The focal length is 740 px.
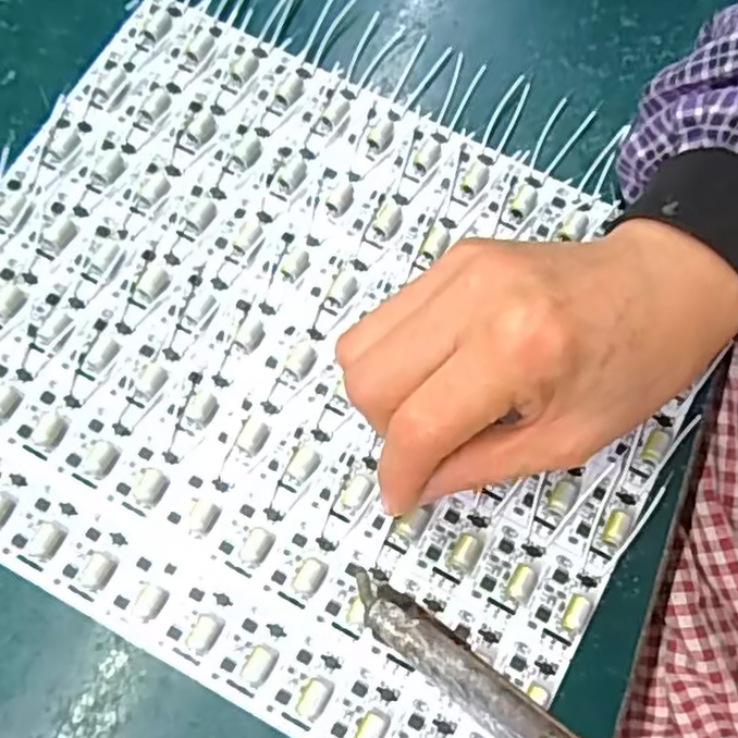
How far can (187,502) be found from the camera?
0.883 ft

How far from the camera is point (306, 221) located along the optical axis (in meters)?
0.312

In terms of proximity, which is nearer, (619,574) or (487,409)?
(487,409)

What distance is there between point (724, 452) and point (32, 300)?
30.6cm

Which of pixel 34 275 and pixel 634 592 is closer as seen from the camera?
pixel 634 592

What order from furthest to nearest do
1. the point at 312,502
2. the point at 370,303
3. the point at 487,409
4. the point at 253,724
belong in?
the point at 370,303 > the point at 312,502 > the point at 253,724 > the point at 487,409

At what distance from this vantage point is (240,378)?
0.941 feet

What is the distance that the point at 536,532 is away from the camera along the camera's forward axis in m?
0.266

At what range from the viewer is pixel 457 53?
1.128 ft

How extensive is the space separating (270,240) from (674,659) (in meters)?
0.252

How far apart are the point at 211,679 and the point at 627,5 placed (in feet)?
1.109

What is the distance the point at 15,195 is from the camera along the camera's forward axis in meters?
0.318

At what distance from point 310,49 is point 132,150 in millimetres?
90

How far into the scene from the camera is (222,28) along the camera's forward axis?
349 mm

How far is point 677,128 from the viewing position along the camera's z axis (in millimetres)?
268

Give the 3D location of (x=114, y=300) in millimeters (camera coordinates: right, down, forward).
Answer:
(-101, -25, 299)

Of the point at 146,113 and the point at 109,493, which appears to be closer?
the point at 109,493

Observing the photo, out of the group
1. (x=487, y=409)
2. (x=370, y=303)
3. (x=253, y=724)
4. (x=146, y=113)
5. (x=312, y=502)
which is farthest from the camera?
(x=146, y=113)

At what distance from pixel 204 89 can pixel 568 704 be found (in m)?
0.291

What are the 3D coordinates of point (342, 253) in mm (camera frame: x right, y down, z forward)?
(-11, -45, 307)

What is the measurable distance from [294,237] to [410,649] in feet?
0.581

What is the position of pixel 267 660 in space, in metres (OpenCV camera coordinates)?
(-0.035, 0.100, 0.242)

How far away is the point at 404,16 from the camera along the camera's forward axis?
351 millimetres
